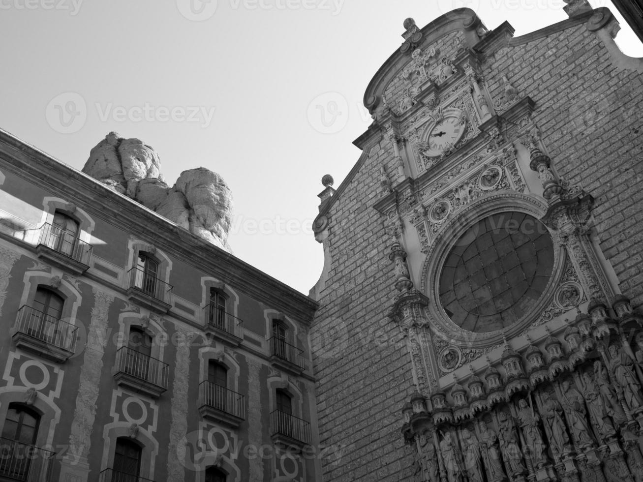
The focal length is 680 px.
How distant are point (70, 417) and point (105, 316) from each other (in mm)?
2722

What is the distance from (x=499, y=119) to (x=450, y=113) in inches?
82.4

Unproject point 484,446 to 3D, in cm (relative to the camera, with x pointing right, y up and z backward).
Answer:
(360, -454, -1505)

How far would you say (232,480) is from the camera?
1600cm

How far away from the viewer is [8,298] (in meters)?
14.1

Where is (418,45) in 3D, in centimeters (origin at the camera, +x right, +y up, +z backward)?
(326, 656, -2295)

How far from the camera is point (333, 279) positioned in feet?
70.1

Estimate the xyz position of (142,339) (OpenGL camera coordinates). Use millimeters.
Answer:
(-4300, -2363, -16438)

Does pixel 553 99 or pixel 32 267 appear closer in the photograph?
pixel 32 267

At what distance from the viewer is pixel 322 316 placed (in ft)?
69.4

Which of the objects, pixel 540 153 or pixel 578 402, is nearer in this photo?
pixel 578 402

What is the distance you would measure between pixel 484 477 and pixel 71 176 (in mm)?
11927

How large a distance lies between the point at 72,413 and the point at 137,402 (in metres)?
1.65

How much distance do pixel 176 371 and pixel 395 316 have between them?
19.6 ft

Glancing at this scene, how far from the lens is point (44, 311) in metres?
14.7

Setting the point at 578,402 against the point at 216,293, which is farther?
the point at 216,293

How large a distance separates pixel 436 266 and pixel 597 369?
578 centimetres

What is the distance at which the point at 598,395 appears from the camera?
13.7 meters

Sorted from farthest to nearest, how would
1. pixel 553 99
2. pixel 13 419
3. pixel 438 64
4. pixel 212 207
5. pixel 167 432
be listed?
pixel 212 207 → pixel 438 64 → pixel 553 99 → pixel 167 432 → pixel 13 419

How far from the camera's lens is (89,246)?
16484 mm

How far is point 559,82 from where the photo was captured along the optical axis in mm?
18344

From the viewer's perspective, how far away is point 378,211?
69.1ft

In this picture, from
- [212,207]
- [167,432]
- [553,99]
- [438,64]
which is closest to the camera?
[167,432]
